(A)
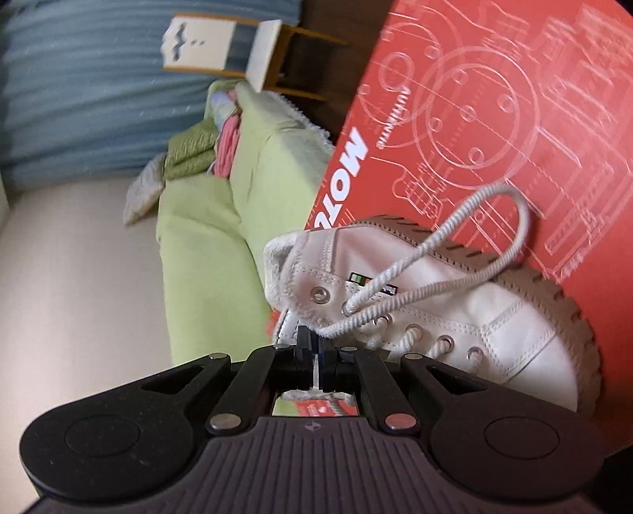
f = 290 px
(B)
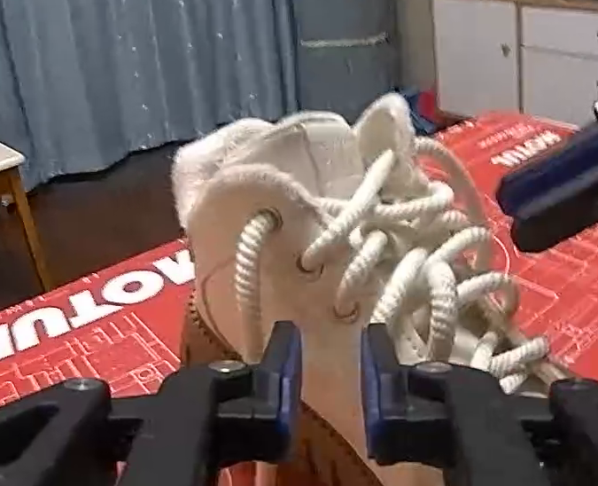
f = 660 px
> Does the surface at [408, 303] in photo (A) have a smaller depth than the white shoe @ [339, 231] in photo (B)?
yes
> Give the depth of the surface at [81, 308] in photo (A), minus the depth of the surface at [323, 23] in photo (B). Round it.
-1.3 m
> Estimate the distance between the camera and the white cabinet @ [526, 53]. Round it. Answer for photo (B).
approximately 2.0 m
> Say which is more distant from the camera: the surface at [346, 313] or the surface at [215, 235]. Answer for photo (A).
the surface at [215, 235]
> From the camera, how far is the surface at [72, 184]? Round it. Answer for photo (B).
approximately 2.4 m
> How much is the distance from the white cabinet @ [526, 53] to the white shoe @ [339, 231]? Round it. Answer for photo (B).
approximately 2.0 m
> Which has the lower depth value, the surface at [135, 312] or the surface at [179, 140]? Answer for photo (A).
the surface at [135, 312]
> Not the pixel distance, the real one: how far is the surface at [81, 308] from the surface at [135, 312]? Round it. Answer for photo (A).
approximately 0.4 m
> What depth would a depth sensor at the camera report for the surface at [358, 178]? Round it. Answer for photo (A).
approximately 0.3 m
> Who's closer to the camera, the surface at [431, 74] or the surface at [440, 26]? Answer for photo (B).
the surface at [440, 26]
